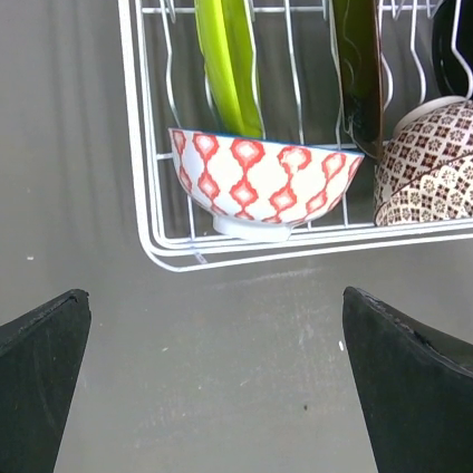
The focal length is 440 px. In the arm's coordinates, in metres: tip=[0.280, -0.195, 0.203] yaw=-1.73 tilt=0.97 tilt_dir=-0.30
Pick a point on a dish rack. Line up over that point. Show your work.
Dish rack: pixel (179, 239)
Going straight down, the gripper lands at: (169, 289)
Error right in the picture ≈ 0.006 m
Error up in the picture ≈ 0.038 m
Picture right, in the arm's axes = (cos(yaw), sin(yaw)) = (cos(-1.73), sin(-1.73)) = (-0.159, -0.987)
Picture up, in the arm's axes = (-sin(yaw), cos(yaw)) = (0.987, -0.159)
Move = error right · picture right + error up · picture up = 0.006 · (-0.159, -0.987) + 0.038 · (0.987, -0.159) = (0.037, -0.012) m
Target = tip + move = (0.280, -0.195) + (0.037, -0.012) = (0.317, -0.207) m
Length of the move = √(0.037² + (-0.012)²) = 0.039 m
Lined up to begin with (within 0.02 m)? 0.039 ≥ 0.02, so no
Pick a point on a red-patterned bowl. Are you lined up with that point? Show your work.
Red-patterned bowl: pixel (261, 189)
Going straight down, the gripper lands at: (169, 289)
Error right in the picture ≈ 0.037 m
Error up in the picture ≈ 0.054 m
Picture right, in the arm's axes = (cos(yaw), sin(yaw)) = (cos(-1.73), sin(-1.73)) = (-0.159, -0.987)
Picture up, in the arm's axes = (-sin(yaw), cos(yaw)) = (0.987, -0.159)
Move = error right · picture right + error up · picture up = 0.037 · (-0.159, -0.987) + 0.054 · (0.987, -0.159) = (0.047, -0.045) m
Target = tip + move = (0.280, -0.195) + (0.047, -0.045) = (0.327, -0.240) m
Length of the move = √(0.047² + (-0.045)²) = 0.065 m
Lined up (within 0.02 m)? 0.065 ≥ 0.02, so no
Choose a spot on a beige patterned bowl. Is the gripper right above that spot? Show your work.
Beige patterned bowl: pixel (462, 158)
Going straight down, the gripper lands at: (169, 289)
Error right in the picture ≈ 0.166 m
Error up in the picture ≈ 0.078 m
Picture right, in the arm's axes = (cos(yaw), sin(yaw)) = (cos(-1.73), sin(-1.73)) = (-0.159, -0.987)
Picture up, in the arm's axes = (-sin(yaw), cos(yaw)) = (0.987, -0.159)
Move = error right · picture right + error up · picture up = 0.166 · (-0.159, -0.987) + 0.078 · (0.987, -0.159) = (0.051, -0.176) m
Target = tip + move = (0.280, -0.195) + (0.051, -0.176) = (0.331, -0.371) m
Length of the move = √(0.051² + (-0.176)²) = 0.183 m
Lined up (within 0.02 m)? 0.183 ≥ 0.02, so no
